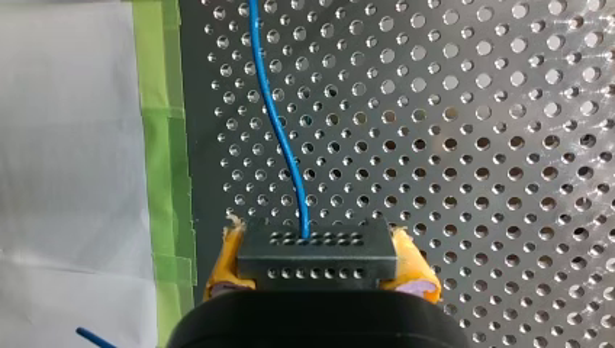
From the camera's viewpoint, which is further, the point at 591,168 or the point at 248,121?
the point at 248,121

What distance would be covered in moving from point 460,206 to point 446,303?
0.074 m

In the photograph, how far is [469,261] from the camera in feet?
1.010

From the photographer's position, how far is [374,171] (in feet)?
1.025

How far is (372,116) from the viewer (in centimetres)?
30.4

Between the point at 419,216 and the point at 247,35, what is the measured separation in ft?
0.593

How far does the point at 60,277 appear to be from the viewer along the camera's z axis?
446 mm

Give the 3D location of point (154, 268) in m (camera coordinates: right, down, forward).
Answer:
(-0.139, 0.074, 0.392)

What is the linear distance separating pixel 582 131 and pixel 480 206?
76mm

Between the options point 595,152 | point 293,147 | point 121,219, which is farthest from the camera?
point 121,219

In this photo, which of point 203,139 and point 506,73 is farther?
point 203,139

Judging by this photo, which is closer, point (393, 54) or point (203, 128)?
point (393, 54)

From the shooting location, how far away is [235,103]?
0.332 meters

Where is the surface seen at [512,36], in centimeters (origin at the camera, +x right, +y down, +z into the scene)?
(12.5, -9.2, 26.9)

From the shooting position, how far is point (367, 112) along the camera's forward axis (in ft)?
0.999

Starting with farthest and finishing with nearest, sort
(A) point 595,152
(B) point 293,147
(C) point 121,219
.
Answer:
(C) point 121,219 → (B) point 293,147 → (A) point 595,152

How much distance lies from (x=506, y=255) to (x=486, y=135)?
8.4cm

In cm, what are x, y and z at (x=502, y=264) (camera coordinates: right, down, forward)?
(13.3, 5.4, 30.2)

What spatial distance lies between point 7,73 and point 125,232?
18.3 centimetres

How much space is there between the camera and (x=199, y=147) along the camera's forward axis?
35.0 centimetres

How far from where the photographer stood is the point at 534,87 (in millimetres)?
272

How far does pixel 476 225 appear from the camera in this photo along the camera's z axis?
301mm

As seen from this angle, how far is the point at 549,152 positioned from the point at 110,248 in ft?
1.209
